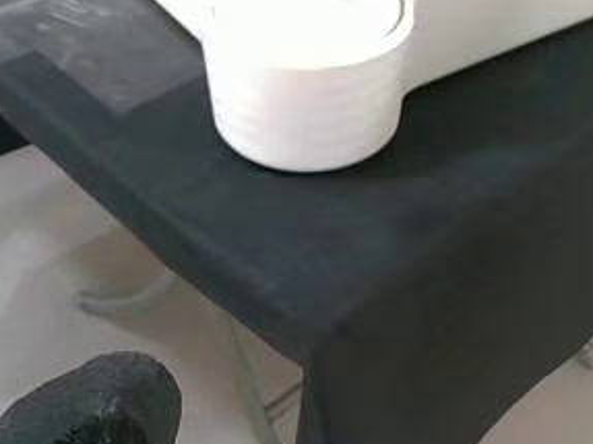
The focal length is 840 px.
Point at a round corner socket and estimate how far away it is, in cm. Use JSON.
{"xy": [296, 116], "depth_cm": 23.0}
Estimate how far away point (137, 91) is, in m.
0.268
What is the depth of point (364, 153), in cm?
24.8
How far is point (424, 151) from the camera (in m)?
0.258
